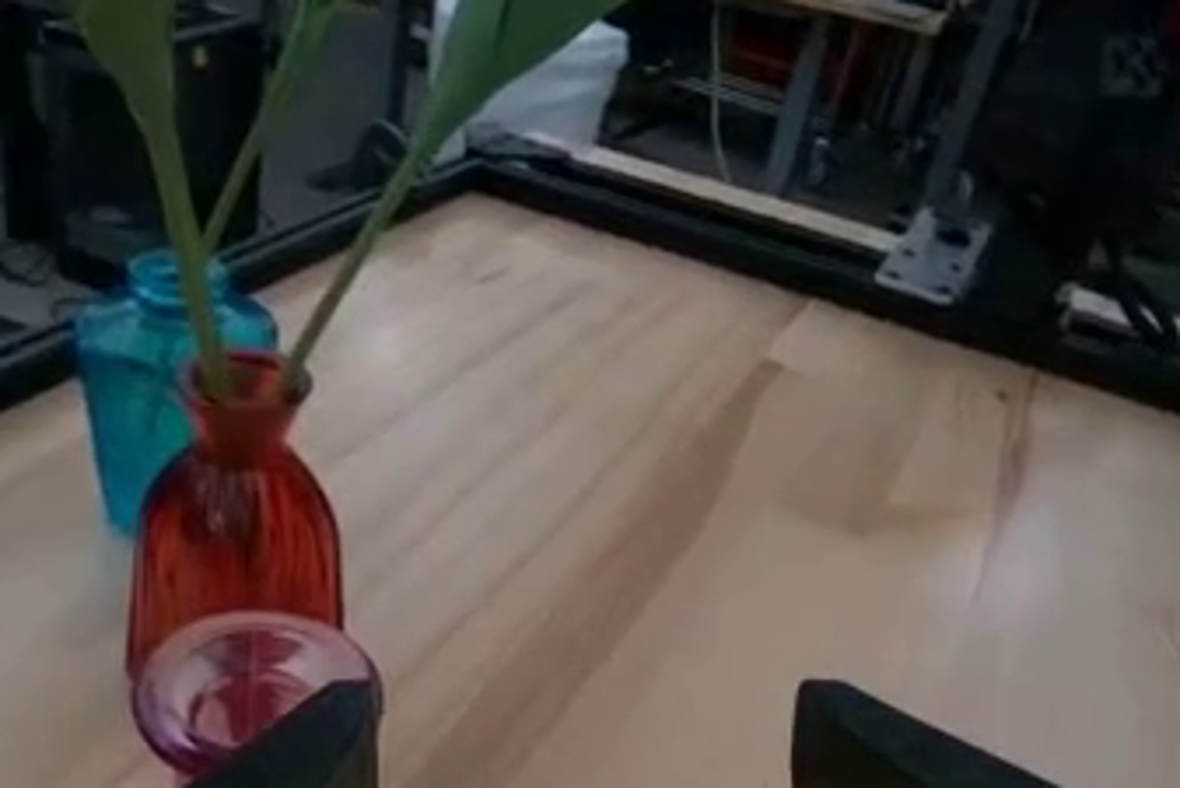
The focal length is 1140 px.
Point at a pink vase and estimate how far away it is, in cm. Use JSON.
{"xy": [246, 660], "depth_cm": 16.5}
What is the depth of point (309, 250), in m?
0.656
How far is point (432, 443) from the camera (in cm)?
51.2
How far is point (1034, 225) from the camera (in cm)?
66.3
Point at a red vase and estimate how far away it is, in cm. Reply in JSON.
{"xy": [239, 544], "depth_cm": 31.9}
